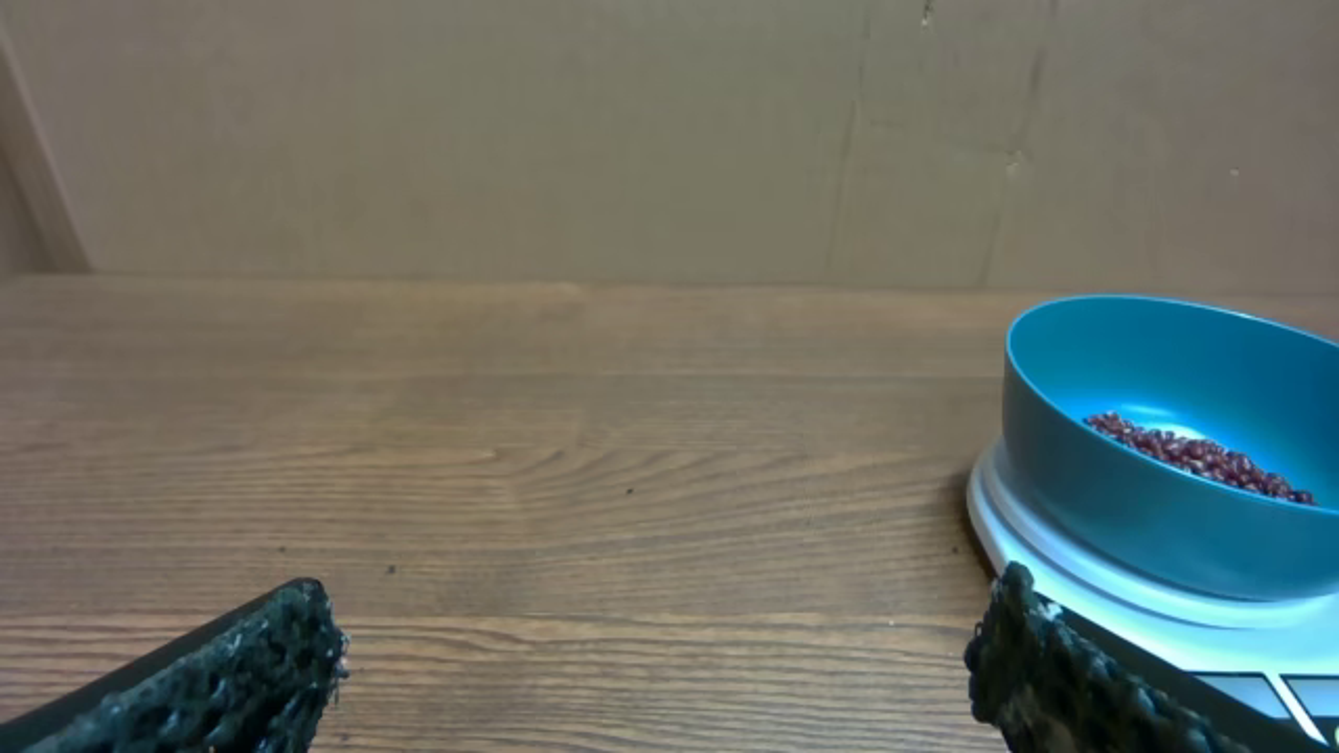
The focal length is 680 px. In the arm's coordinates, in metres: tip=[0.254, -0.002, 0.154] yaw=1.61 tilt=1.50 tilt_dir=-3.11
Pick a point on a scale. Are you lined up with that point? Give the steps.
Scale: pixel (1258, 647)
Spot straight below the gripper: below the image
Offset right in the image ~ 0.239 m
Offset up in the image ~ 0.112 m
Image right, in the arm's axes = (cos(yaw), sin(yaw)) = (cos(1.61), sin(1.61)) = (-0.039, 0.999)
Image up, in the arm's axes = (-sin(yaw), cos(yaw)) = (-0.999, -0.039)
Move = offset right * image right + offset up * image up = 0.239 * (-0.039, 0.999) + 0.112 * (-0.999, -0.039) = (-0.121, 0.234) m
Goal = tip + move = (0.254, -0.002) + (-0.121, 0.234) = (0.133, 0.232) m
Length of the move = sqrt((-0.121)**2 + 0.234**2) = 0.263 m
Lined up (within 0.02 m)? 0.263 >= 0.02, so no
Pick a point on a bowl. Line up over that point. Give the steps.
Bowl: pixel (1206, 373)
Spot straight below the gripper: below the image
Offset right in the image ~ 0.279 m
Offset up in the image ~ 0.236 m
Image right, in the arm's axes = (cos(yaw), sin(yaw)) = (cos(1.61), sin(1.61)) = (-0.039, 0.999)
Image up, in the arm's axes = (-sin(yaw), cos(yaw)) = (-0.999, -0.039)
Move = offset right * image right + offset up * image up = 0.279 * (-0.039, 0.999) + 0.236 * (-0.999, -0.039) = (-0.247, 0.270) m
Goal = tip + move = (0.254, -0.002) + (-0.247, 0.270) = (0.007, 0.268) m
Length of the move = sqrt((-0.247)**2 + 0.270**2) = 0.366 m
Lined up before moving (within 0.02 m)? 0.366 >= 0.02, so no
